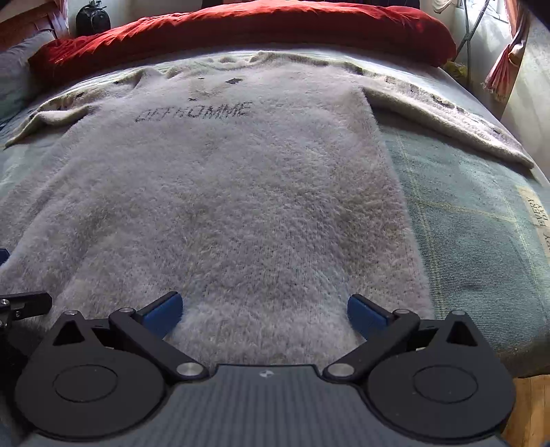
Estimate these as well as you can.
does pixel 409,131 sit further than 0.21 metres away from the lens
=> Yes.
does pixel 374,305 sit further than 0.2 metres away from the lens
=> No.
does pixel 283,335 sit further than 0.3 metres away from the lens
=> No.
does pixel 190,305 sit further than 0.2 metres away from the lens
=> No.
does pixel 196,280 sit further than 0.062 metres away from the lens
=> Yes.
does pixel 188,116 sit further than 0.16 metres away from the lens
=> Yes.
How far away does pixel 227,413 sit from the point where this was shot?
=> Roughly 0.043 metres.
